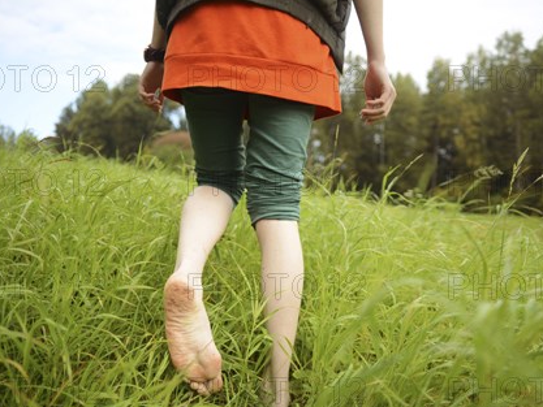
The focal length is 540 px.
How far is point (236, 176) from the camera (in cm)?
126.7
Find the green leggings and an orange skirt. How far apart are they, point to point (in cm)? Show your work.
Green leggings: pixel (261, 152), depth ≈ 114.8 cm
Orange skirt: pixel (250, 55), depth ≈ 106.6 cm
Difference in the image plane ≈ 18.6 cm
Depth difference = 114.8 − 106.6 = 8.2 cm
Distance = √(difference in the image plane² + depth difference²) = √(18.6² + 8.2²) = 20.3 cm
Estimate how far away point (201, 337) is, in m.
1.02
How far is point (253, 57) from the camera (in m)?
1.06
